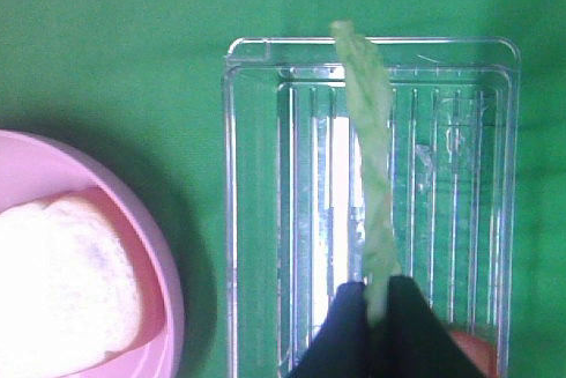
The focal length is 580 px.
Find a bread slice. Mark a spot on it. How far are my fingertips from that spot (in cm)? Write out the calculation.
Where the fingertips would meet: at (366, 321), depth ~ 12.0 cm
Bread slice: at (68, 299), depth ~ 32.6 cm
Forward = object depth - fingertip depth = 32.6 - 12.0 = 20.6 cm
Right of the fingertips ~ -16.6 cm
Down from the fingertips ~ 4.1 cm
Distance = sqrt(forward**2 + right**2 + down**2) = sqrt(20.6**2 + (-16.6)**2 + 4.1**2) = 26.8 cm
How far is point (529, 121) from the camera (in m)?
0.29
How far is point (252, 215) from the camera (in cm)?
32.5
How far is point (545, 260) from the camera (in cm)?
29.4
